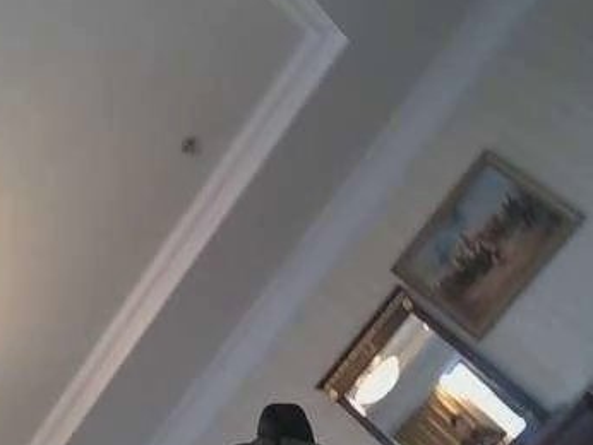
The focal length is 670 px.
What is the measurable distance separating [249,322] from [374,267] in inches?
30.52

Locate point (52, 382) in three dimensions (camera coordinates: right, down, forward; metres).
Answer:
(-1.140, 0.746, 2.996)

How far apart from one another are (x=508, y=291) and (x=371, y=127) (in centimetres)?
107.7

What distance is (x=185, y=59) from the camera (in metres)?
2.442

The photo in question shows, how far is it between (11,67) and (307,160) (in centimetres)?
162.5

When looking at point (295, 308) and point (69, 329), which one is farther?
point (295, 308)

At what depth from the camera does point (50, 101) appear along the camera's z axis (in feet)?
6.867

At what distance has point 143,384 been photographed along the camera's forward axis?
11.236 feet

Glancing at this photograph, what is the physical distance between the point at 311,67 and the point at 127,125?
35.63 inches

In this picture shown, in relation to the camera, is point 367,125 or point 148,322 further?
point 367,125

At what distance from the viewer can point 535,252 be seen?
3386mm

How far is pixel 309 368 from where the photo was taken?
3752 millimetres

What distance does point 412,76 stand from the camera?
3.568 metres

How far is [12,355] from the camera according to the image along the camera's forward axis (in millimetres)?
2657

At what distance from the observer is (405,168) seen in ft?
12.221

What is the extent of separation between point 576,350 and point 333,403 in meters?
1.259

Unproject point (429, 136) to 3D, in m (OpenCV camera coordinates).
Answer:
(0.696, -0.447, 3.701)

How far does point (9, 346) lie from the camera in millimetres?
2609

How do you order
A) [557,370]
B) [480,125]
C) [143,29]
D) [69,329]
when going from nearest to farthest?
[143,29] < [69,329] < [557,370] < [480,125]

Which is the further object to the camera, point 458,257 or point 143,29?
point 458,257

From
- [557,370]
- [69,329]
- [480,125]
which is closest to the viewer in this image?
[69,329]

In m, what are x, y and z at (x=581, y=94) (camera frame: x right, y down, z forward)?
(1.363, -0.601, 3.426)

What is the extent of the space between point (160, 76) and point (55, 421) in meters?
1.849
